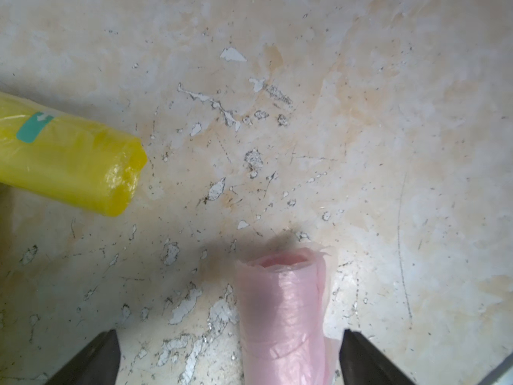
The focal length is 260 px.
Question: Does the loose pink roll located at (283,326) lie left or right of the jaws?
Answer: right

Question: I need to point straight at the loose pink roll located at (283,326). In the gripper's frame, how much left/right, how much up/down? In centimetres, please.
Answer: right by 2.6, down by 3.0

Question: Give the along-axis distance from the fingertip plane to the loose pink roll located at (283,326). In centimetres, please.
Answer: 3.1

